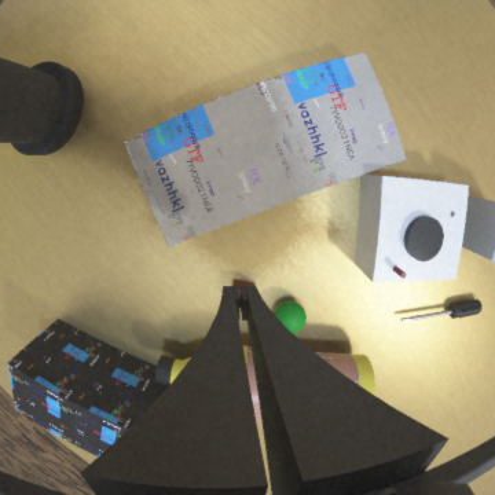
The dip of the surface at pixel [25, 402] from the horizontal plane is 0 degrees.
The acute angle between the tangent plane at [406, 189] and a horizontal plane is 0 degrees.
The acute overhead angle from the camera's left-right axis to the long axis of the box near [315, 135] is 21 degrees.
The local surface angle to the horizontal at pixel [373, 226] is 88 degrees.
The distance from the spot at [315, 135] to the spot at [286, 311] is 134mm.
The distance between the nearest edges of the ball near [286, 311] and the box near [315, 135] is 79mm.
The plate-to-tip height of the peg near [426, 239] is 7mm.
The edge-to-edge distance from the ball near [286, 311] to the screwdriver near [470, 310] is 97mm.
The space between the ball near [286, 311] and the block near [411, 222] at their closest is 56mm.
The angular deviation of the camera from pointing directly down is 15 degrees.
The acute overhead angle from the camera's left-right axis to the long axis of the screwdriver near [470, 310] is 4 degrees.
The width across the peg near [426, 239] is 33mm.
